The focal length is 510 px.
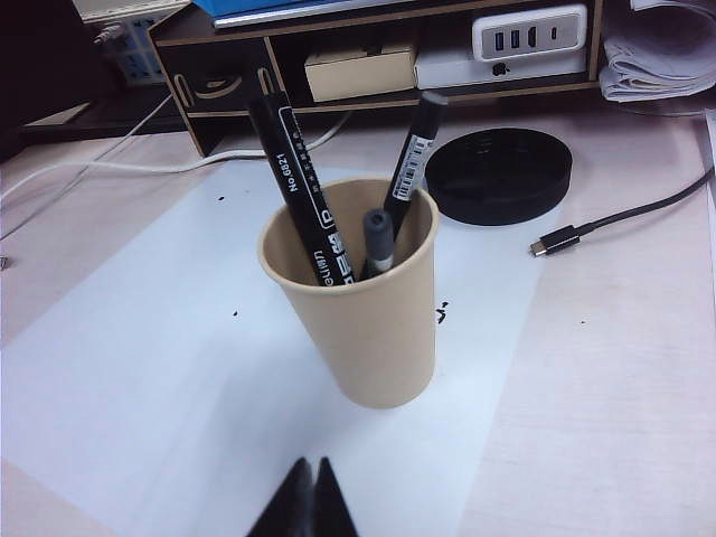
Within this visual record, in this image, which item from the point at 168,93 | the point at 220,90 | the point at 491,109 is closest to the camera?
the point at 220,90

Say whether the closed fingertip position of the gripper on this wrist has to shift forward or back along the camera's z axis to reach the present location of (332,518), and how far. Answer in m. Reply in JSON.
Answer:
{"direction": "back", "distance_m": 0.018}

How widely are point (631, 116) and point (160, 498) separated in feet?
1.359

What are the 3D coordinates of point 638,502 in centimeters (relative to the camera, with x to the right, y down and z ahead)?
(10.5, 9.0, 19.5)

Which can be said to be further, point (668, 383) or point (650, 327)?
point (650, 327)

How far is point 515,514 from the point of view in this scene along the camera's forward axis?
20.1cm

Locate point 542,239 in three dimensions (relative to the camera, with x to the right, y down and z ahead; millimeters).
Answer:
(106, -16, 306)

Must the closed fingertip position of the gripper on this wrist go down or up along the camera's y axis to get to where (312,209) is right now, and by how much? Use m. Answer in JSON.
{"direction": "up", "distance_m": 0.062}

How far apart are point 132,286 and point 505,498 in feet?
0.928

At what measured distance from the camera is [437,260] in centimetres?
32.2

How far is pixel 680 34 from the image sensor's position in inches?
13.41

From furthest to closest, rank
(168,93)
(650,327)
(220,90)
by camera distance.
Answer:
(168,93) → (220,90) → (650,327)

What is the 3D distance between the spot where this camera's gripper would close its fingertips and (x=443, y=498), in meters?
0.135

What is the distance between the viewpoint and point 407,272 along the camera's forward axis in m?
0.186

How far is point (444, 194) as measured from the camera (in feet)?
1.131

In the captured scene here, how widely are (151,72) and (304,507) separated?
724 millimetres

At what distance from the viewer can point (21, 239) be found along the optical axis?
1.467 feet

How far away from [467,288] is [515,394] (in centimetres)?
7.6

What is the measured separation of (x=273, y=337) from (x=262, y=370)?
24mm

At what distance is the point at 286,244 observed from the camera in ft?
0.738

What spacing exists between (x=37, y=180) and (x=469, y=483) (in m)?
0.539

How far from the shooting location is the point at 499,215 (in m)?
0.329

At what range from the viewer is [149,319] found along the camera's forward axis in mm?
333

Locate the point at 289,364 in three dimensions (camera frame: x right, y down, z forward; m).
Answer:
(-0.042, 0.054, 0.280)

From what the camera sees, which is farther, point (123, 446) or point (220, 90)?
point (220, 90)

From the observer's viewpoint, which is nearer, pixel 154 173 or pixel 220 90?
pixel 220 90

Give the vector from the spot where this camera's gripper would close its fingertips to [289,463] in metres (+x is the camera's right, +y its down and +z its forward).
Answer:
(-0.026, 0.054, 0.140)
